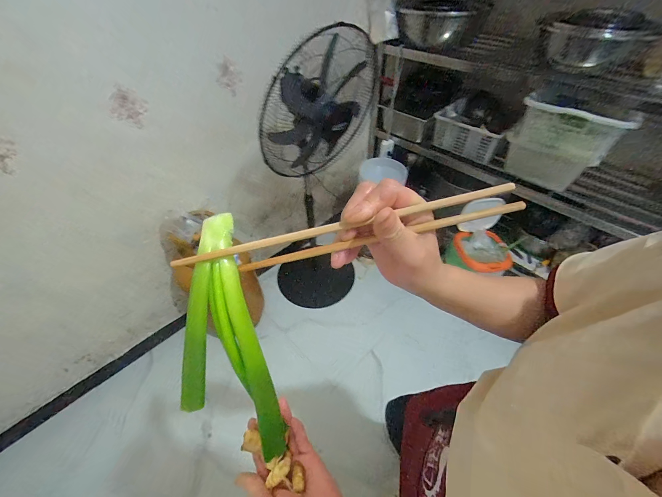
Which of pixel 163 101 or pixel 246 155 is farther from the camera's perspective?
pixel 246 155

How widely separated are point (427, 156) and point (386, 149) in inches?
9.58

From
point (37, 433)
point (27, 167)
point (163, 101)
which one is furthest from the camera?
point (37, 433)

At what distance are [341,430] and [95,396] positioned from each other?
3.638 ft

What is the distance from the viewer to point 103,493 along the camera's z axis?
1.134m

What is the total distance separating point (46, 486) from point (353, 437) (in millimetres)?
1250

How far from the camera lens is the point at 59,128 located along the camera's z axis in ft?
3.100

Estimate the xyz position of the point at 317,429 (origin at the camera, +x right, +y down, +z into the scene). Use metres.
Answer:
(-0.058, 0.755, 1.193)

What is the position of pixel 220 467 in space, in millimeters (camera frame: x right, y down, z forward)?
(-436, 864, 1132)

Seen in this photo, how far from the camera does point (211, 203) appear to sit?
134.9 centimetres

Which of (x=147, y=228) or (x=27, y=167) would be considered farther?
(x=147, y=228)

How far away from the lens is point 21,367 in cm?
118.2

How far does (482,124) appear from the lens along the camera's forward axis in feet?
4.855

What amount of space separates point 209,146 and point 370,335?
1.187 metres

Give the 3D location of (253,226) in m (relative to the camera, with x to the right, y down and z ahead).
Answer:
(-0.412, -0.116, 1.528)

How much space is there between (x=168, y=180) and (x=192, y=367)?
121.0 cm

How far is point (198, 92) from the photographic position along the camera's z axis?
112.6 cm

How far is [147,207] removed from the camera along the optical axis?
3.857ft

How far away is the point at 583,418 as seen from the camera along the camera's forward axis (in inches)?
8.09

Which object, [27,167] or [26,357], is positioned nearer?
[27,167]

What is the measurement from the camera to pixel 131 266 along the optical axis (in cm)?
123.4

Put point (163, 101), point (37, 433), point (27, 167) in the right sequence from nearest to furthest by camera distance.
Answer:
point (27, 167) → point (163, 101) → point (37, 433)

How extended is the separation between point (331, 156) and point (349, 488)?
132.1 cm
